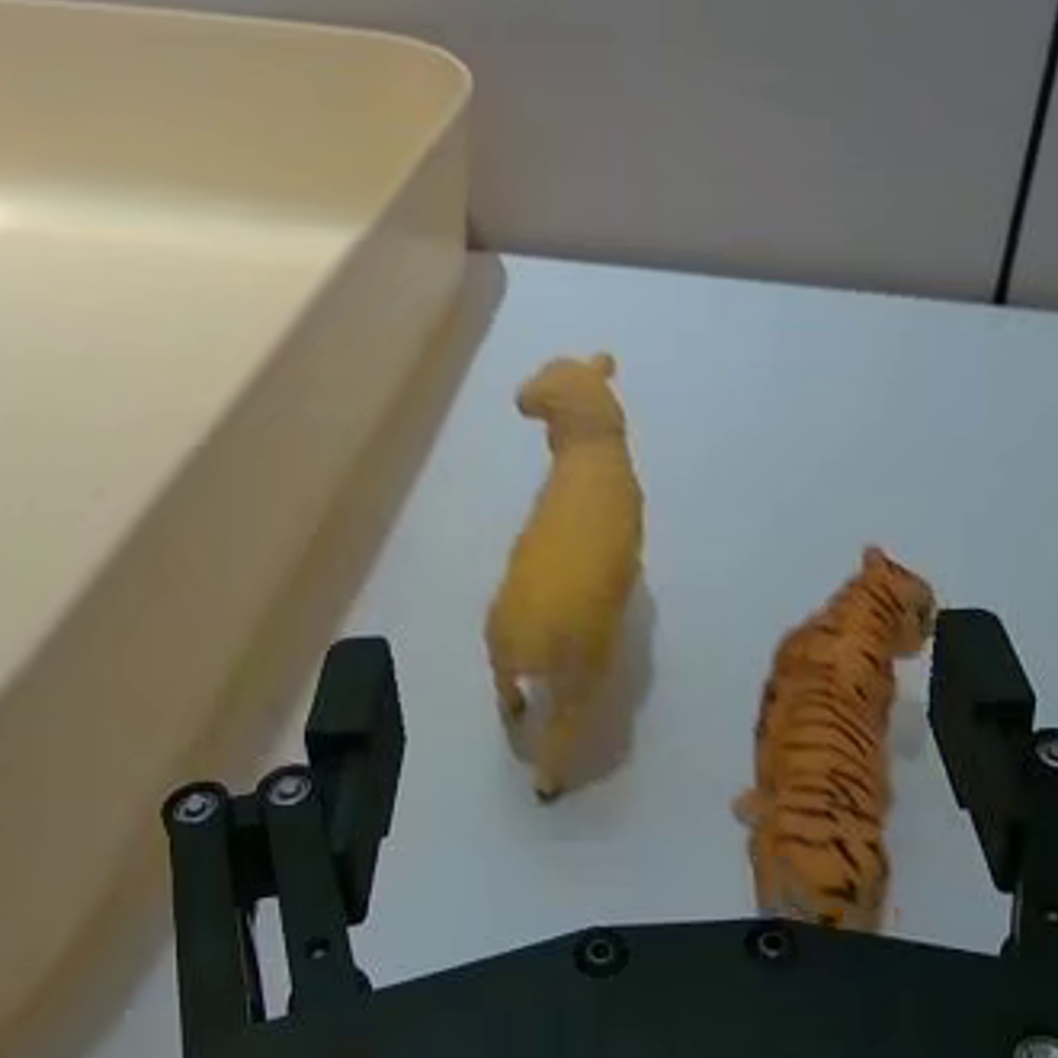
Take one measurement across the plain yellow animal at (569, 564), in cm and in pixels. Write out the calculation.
Real size ≈ 10.1 cm
Edge pixels: (537, 792), (599, 354)
Size in the image = √((599 - 537)² + (792 - 354)²) = 442 px
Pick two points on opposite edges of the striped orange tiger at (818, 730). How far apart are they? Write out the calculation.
Real size ≈ 2.5 cm
Edge pixels: (756, 720), (889, 743)
Size in the image = √((889 - 756)² + (743 - 720)²) = 135 px
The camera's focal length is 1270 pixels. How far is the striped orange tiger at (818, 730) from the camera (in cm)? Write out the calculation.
Distance from the camera = focal length × real size / size in the image = 1270 × 2.5 / 135 = 23.5 cm
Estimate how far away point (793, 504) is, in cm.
36.4
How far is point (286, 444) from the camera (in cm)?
28.8
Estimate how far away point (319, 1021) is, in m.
0.109
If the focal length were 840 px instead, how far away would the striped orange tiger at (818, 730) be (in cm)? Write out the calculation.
Distance from the camera = focal length × real size / size in the image = 840 × 2.5 / 135 = 15.6 cm
